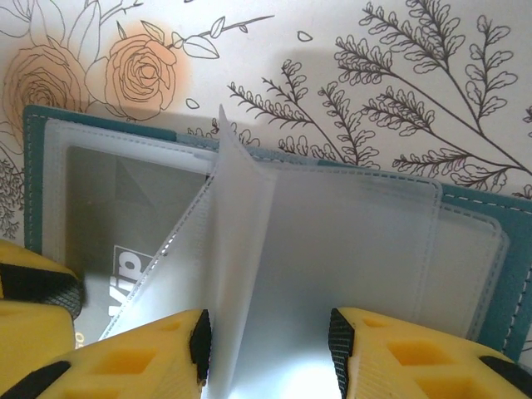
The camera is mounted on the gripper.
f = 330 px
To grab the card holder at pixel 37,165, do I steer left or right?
left
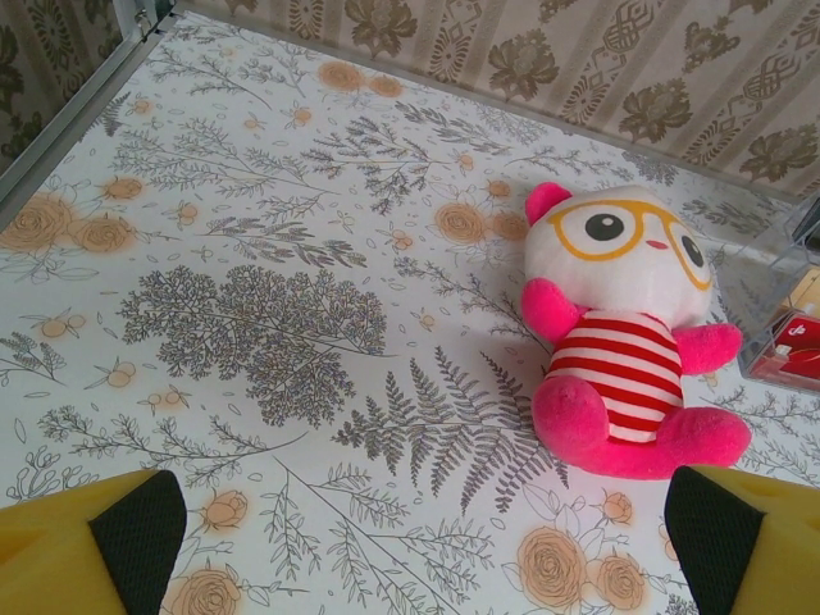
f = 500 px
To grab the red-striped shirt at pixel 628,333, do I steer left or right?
right
